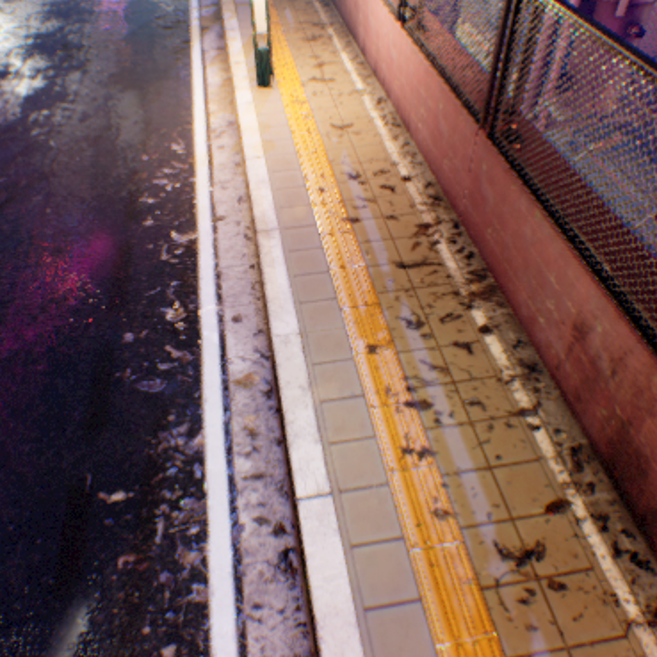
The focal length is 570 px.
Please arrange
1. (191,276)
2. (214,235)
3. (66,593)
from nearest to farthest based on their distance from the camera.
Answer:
(66,593) < (191,276) < (214,235)

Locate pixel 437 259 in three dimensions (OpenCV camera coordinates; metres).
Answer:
(0.98, -0.65, 5.21)

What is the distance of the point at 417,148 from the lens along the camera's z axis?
6.43m

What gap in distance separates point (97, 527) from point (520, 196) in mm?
3760

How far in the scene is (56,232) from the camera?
229 inches

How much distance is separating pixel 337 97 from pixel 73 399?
5.18 m

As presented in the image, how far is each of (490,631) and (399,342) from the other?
6.70ft

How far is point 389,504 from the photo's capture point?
3.65 meters

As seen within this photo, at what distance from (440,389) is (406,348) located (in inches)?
17.4

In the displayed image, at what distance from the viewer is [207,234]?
5800 mm

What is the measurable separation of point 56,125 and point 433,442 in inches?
259

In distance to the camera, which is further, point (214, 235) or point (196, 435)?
point (214, 235)

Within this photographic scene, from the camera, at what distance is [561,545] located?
3500 mm

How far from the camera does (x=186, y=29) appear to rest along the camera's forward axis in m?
9.72

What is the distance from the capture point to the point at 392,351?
4.46 metres

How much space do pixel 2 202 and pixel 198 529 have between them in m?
4.62

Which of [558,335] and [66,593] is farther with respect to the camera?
[558,335]

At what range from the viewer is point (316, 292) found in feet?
16.1

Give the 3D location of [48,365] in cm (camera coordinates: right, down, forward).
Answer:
(-231, 29, 464)

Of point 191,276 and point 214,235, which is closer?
point 191,276

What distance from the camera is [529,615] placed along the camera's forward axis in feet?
10.7

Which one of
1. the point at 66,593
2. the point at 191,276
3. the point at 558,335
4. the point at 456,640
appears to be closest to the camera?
the point at 456,640

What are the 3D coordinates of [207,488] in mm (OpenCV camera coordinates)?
(-833, 1077, 3940)
